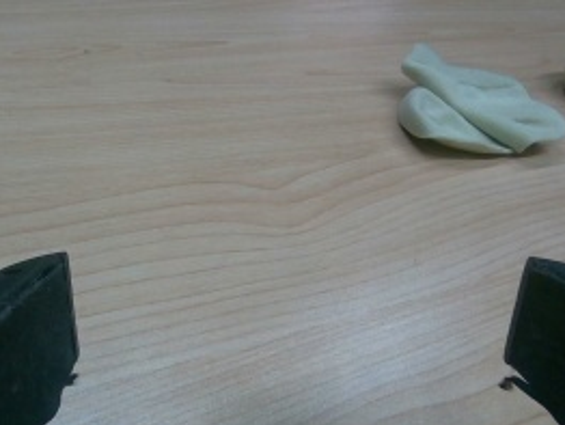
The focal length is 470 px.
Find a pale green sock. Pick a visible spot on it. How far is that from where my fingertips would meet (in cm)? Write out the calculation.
Where the fingertips would meet: at (288, 290), depth ≈ 11.4 cm
Pale green sock: at (484, 93), depth ≈ 27.1 cm
Forward = object depth − fingertip depth = 27.1 − 11.4 = 15.7 cm
Right of the fingertips ≈ 12.8 cm
Down from the fingertips ≈ -10.4 cm
Distance = √(forward² + right² + down²) = √(15.7² + 12.8² + (-10.4)²) = 22.8 cm
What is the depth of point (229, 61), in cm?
30.1
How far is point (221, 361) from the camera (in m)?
0.144
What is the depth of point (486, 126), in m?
0.254
